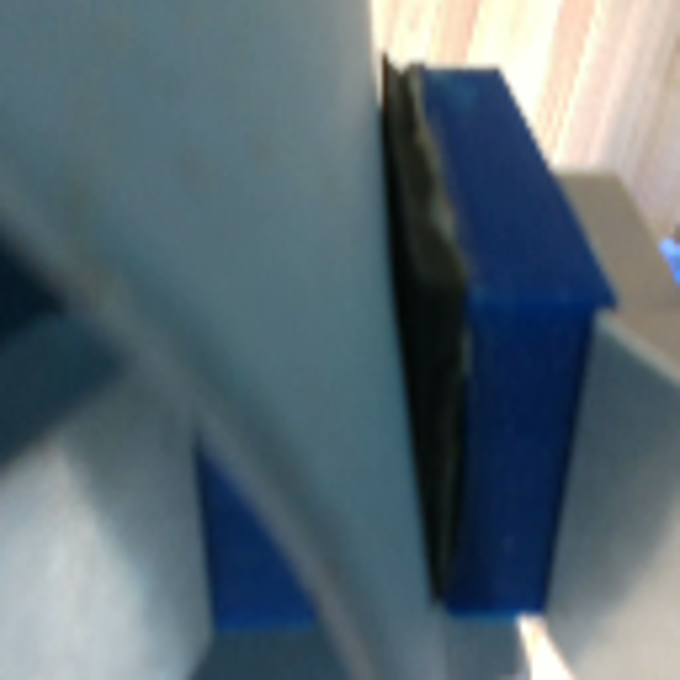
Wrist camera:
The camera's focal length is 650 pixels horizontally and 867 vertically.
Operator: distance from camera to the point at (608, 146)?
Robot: ~59.6 cm
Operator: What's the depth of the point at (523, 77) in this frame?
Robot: ~57.4 cm
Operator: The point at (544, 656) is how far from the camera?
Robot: ~68.0 cm
